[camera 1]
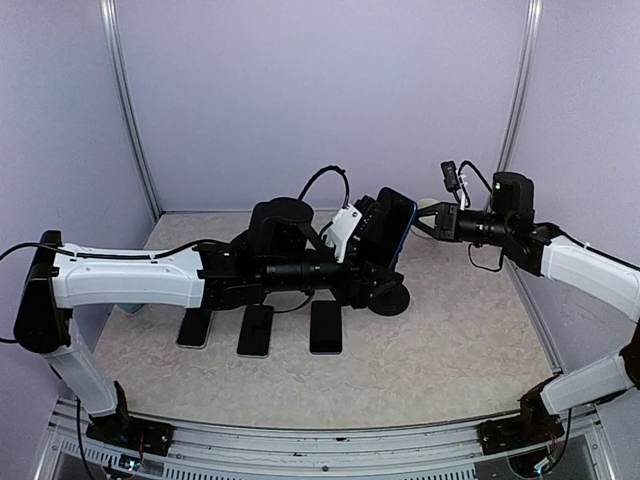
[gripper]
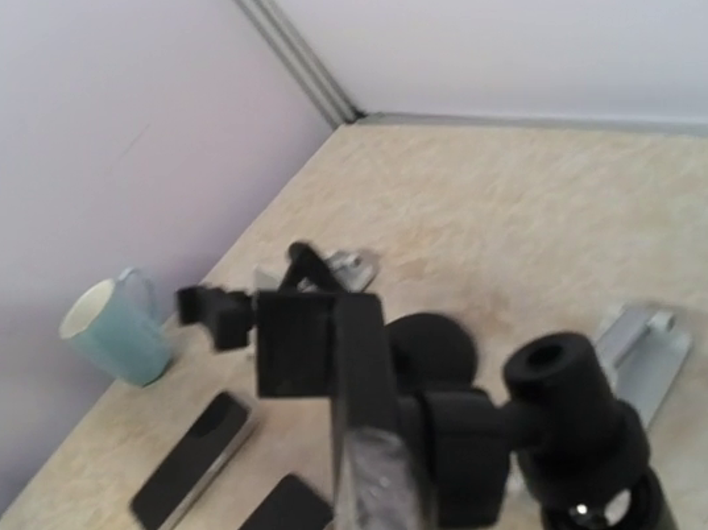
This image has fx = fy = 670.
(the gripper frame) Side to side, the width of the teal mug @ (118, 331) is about 4.9 inches.
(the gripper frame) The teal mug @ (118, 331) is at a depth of 27.5 inches.
